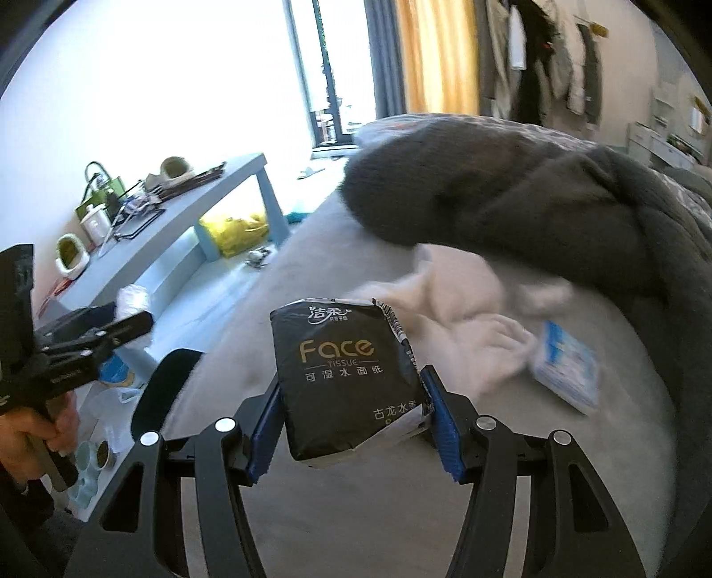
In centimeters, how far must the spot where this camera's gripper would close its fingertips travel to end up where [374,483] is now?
7.5

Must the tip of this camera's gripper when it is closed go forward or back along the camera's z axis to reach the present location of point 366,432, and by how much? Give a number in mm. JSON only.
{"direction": "back", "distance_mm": 47}

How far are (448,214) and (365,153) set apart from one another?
0.107m

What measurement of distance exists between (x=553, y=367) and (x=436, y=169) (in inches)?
7.80

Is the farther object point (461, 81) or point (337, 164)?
point (337, 164)

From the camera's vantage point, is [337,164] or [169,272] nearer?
[169,272]

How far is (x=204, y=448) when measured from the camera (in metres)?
0.061

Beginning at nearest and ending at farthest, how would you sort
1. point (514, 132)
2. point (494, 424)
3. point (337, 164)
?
point (494, 424)
point (514, 132)
point (337, 164)

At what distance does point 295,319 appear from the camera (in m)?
0.118

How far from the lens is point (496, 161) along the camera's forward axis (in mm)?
224

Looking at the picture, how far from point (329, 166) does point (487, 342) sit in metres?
1.994

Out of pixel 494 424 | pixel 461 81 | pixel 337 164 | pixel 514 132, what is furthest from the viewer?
pixel 337 164

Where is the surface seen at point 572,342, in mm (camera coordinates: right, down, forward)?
(173, 33, 166)

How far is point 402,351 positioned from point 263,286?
0.729ft

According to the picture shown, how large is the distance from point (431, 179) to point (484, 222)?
0.215ft

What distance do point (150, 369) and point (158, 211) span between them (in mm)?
398

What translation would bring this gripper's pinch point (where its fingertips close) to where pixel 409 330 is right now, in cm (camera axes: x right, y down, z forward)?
(3.5, -1.7, 5.2)

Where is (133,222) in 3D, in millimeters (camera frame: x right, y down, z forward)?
(-608, -215, 542)

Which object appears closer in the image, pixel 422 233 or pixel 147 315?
pixel 147 315

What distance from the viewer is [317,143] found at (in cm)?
211.7

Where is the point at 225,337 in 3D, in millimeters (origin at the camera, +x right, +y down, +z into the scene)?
(-127, 36, 244)

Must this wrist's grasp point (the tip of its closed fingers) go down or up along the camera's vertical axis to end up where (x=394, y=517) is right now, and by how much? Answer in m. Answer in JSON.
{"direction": "down", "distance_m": 0.089}

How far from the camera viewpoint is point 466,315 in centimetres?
20.1

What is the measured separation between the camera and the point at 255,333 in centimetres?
23.7

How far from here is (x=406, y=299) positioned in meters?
0.169

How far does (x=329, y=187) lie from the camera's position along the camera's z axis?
1567mm

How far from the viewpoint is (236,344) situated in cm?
23.1
